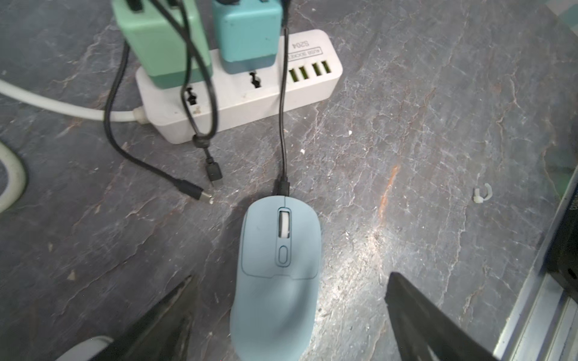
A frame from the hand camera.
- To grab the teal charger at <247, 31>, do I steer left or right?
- Left
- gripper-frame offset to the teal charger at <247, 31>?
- Left: 2.7 cm, then up: 10.6 cm, then forward: 8.6 cm
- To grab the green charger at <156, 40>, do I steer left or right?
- Left
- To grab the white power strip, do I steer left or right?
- Left
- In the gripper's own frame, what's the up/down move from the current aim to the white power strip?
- Up: 7.1 cm
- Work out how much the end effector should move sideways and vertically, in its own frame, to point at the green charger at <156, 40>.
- Left: 7.4 cm, then up: 10.0 cm
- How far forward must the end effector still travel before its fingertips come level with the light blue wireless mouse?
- Approx. 3.0 cm
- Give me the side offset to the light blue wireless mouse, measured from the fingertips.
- Left: 0.9 cm
